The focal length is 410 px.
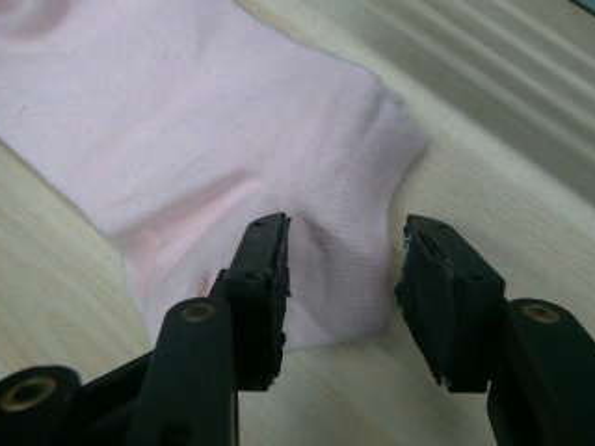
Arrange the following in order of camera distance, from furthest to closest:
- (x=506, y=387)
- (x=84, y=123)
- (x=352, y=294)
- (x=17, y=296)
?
1. (x=17, y=296)
2. (x=84, y=123)
3. (x=352, y=294)
4. (x=506, y=387)

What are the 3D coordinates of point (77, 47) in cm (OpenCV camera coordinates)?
(-6.5, -5.2, 12.1)

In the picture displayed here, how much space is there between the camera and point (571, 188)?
0.11m

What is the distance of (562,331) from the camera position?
6.1 centimetres

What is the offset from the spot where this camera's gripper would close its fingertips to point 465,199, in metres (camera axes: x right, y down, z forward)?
(0.037, -0.013, 0.007)

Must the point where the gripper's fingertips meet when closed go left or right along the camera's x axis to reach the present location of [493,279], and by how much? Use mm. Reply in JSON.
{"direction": "right", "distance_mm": 21}

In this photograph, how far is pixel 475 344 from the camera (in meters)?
0.07

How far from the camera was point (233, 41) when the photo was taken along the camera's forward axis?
0.370ft

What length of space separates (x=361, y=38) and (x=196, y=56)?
0.05 metres

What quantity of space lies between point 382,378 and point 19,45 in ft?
0.49

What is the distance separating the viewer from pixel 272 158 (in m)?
0.10

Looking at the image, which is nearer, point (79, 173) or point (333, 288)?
point (333, 288)

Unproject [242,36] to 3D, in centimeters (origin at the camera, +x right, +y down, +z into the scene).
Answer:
(-1.5, -5.3, 11.5)

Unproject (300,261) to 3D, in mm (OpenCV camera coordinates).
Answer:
(1, 9, 101)

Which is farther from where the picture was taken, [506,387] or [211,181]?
[211,181]

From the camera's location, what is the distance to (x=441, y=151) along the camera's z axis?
121mm

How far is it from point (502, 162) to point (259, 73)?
0.07 m

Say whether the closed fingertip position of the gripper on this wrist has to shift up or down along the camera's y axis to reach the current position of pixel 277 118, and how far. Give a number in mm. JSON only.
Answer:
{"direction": "up", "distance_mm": 34}

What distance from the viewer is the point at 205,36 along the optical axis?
0.372 ft

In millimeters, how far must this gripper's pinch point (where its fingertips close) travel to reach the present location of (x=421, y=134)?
43

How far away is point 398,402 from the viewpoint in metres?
0.12

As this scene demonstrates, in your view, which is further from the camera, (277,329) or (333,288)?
(333,288)

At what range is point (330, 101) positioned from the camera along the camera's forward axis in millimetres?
102

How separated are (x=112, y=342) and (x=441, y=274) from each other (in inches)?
4.35

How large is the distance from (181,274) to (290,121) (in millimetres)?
50

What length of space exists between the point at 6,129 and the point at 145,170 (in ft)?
0.18

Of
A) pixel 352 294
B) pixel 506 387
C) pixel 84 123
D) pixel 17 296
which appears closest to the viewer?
pixel 506 387
